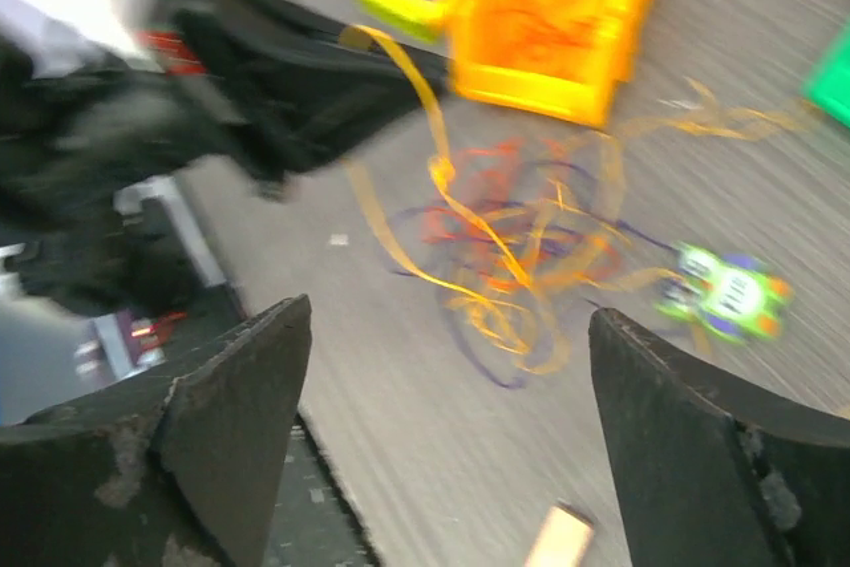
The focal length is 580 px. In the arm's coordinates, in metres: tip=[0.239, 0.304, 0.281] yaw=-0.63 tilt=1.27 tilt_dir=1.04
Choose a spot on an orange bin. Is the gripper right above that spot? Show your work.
Orange bin: pixel (543, 29)
Where the gripper would land: (583, 411)
Offset right in the picture ≈ -0.006 m
Offset up in the picture ≈ 0.307 m
Picture right, in the arm's axes = (cos(yaw), sin(yaw)) = (cos(-0.63), sin(-0.63)) = (0.808, -0.589)
Picture up, in the arm's axes = (-sin(yaw), cos(yaw)) = (0.589, 0.808)
Move = offset right · picture right + offset up · picture up = -0.006 · (0.808, -0.589) + 0.307 · (0.589, 0.808) = (0.176, 0.252) m
New position = tip + move = (0.239, 0.304) + (0.176, 0.252) = (0.415, 0.556) m
Distance to move = √(0.176² + 0.252²) = 0.307 m
Lined up (within 0.02 m)? 0.307 ≥ 0.02, so no
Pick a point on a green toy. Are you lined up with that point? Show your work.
Green toy: pixel (727, 295)
Where the gripper would land: (583, 411)
Offset right in the picture ≈ 0.097 m
Offset up in the picture ≈ 0.065 m
Picture right, in the arm's axes = (cos(yaw), sin(yaw)) = (cos(-0.63), sin(-0.63)) = (0.808, -0.589)
Picture up, in the arm's axes = (-sin(yaw), cos(yaw)) = (0.589, 0.808)
Move = offset right · picture right + offset up · picture up = 0.097 · (0.808, -0.589) + 0.065 · (0.589, 0.808) = (0.117, -0.005) m
New position = tip + move = (0.239, 0.304) + (0.117, -0.005) = (0.356, 0.299) m
Distance to move = √(0.117² + (-0.005)²) = 0.117 m
Lined up (within 0.02 m)? 0.117 ≥ 0.02, so no
